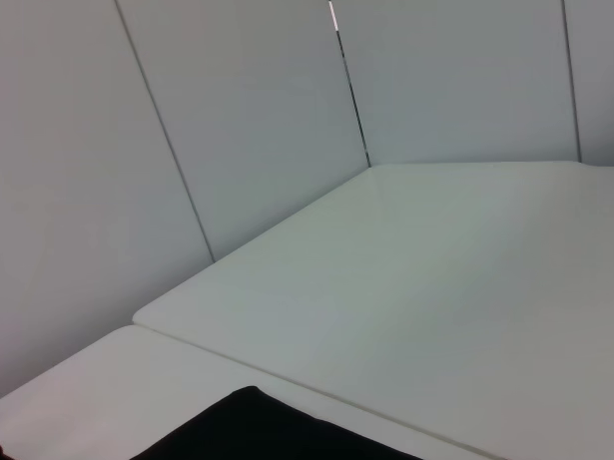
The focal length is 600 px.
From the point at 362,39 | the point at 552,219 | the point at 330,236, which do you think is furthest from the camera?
the point at 362,39

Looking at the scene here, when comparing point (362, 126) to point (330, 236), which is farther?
point (362, 126)

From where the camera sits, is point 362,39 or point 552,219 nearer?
point 552,219

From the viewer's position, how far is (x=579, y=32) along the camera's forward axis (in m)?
0.84

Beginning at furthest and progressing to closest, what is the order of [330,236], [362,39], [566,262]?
1. [362,39]
2. [330,236]
3. [566,262]

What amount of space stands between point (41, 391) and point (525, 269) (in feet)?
1.92

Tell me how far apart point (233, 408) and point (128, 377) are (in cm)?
19.0

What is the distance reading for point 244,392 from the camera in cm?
59.9

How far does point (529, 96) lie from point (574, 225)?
10.64 inches

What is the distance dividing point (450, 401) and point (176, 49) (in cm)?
64.7

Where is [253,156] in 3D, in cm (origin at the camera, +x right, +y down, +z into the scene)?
(-9.0, -12.4, 101.3)

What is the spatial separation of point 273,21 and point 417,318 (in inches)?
23.24

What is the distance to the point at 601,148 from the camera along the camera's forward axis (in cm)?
89.1

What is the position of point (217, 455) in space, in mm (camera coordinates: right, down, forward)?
(-77, 194, 523)

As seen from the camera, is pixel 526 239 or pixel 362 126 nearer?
pixel 526 239

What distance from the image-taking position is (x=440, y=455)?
0.46m

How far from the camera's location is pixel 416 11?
0.97 m

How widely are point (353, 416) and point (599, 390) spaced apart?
0.655 feet

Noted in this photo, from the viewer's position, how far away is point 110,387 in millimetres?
701

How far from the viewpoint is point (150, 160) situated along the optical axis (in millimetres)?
900

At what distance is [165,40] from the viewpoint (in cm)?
88.6

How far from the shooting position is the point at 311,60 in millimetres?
1064

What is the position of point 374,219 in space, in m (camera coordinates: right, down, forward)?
(0.106, -0.017, 0.937)
